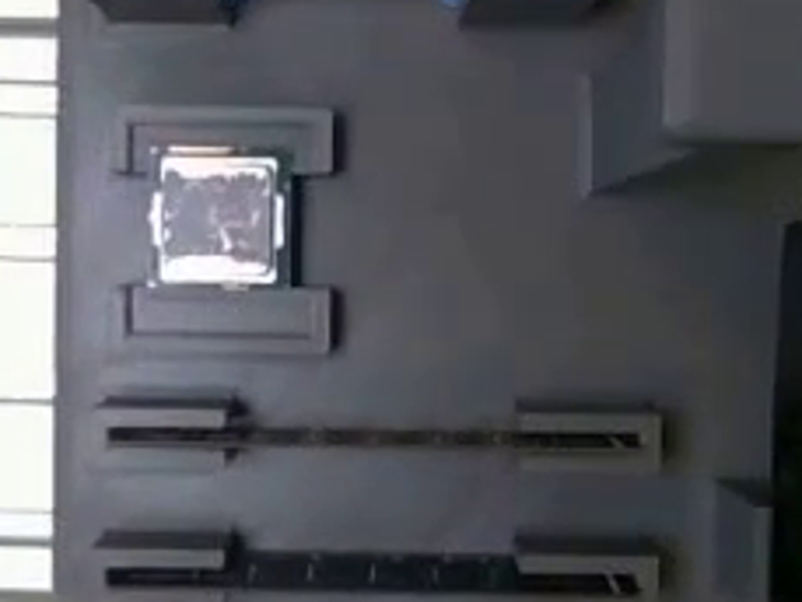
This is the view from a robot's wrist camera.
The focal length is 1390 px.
Input: Would the small square chip at [211, 215] turn out narrow enough for fingers spreading to 20mm?
A: No
B: Yes
Output: A
Input: I need the small square chip at [211, 215] at the grey parts holder at [418, 110]. Do I move it left or right in the picture?
A: left
B: right
Output: B
Input: To end up at the small square chip at [211, 215], should the ram at [383, 435] be nudged left or right?
A: right
B: left
Output: B
Input: Picture-wise, is the small square chip at [211, 215] up or down from the grey parts holder at [418, 110]?
A: up
B: down
Output: B
Input: To reach the ram at [383, 435] in this image, which way should the grey parts holder at [418, 110] go vertically?
A: up
B: down
Output: B
